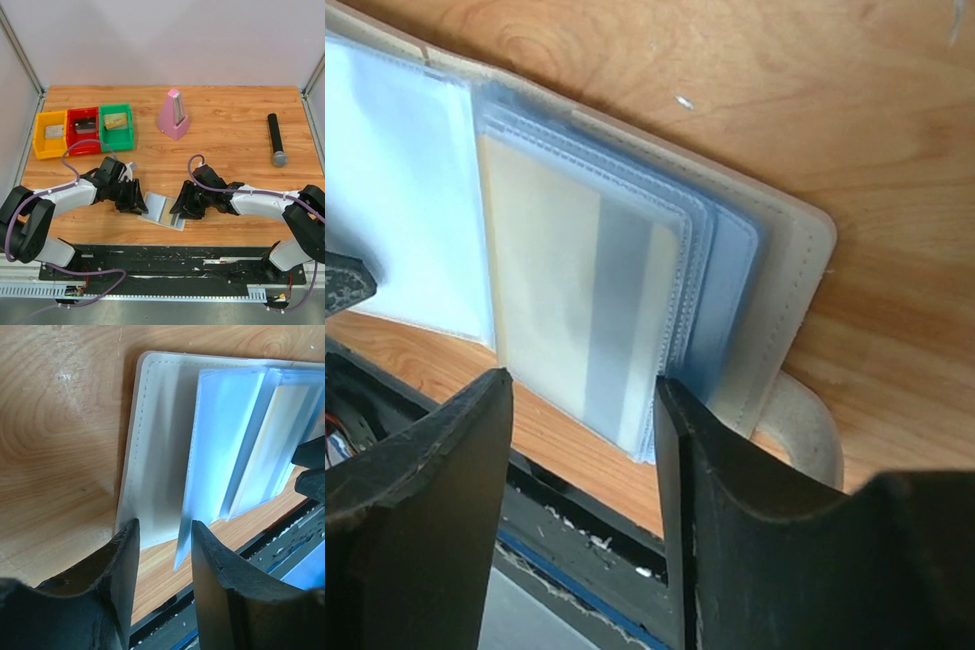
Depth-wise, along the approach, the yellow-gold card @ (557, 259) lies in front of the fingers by 2 cm.
